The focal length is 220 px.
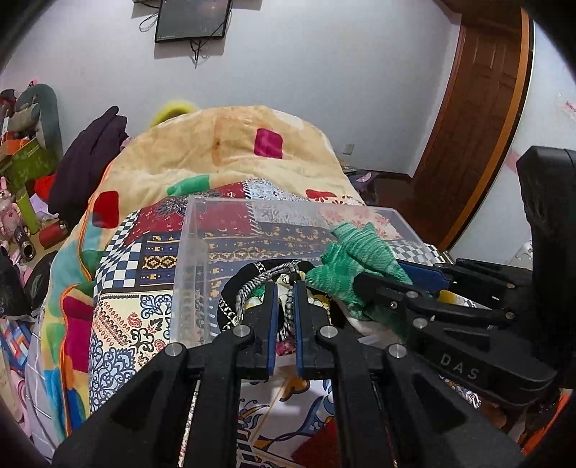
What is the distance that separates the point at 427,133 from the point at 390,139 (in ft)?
1.554

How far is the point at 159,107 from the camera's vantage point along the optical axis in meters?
1.017

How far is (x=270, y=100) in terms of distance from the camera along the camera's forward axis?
4.049ft

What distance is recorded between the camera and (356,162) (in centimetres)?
179.5

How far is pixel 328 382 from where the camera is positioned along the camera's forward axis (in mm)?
162

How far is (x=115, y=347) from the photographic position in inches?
5.25

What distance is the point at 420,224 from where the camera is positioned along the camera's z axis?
153.3cm

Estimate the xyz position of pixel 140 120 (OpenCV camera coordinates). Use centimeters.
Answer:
(-91.5, -69.5, 101.4)

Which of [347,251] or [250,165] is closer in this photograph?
[347,251]

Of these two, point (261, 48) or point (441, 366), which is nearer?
point (441, 366)

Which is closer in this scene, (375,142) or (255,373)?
(255,373)

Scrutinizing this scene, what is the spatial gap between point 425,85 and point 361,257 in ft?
7.036

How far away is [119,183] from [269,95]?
3.697 ft

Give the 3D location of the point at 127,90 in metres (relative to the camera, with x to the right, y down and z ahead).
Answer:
(-0.959, -0.843, 0.846)

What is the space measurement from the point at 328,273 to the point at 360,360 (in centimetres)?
9.7

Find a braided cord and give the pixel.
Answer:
(251, 288)

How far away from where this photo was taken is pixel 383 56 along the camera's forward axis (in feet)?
3.718

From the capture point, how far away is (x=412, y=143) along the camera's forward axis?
70.89 inches
